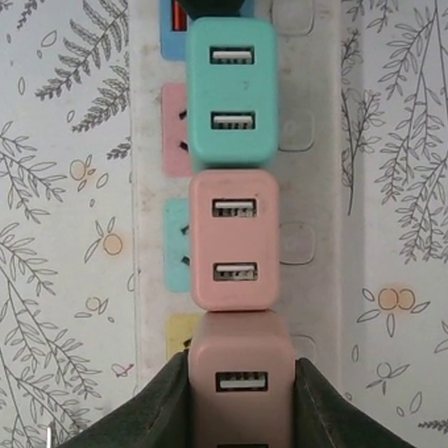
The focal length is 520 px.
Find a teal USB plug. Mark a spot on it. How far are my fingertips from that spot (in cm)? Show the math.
Where the fingertips would meet: pixel (244, 367), depth ≈ 14.9 cm
Teal USB plug: pixel (231, 52), depth ≈ 13.6 cm
Forward = object depth − fingertip depth = 13.6 − 14.9 = -1.3 cm
Right of the fingertips ≈ -0.3 cm
Down from the fingertips ≈ -8.5 cm
Distance = √(forward² + right² + down²) = √((-1.3)² + (-0.3)² + (-8.5)²) = 8.6 cm
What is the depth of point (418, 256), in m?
0.227
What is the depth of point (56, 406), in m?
0.222
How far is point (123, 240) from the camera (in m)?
0.219
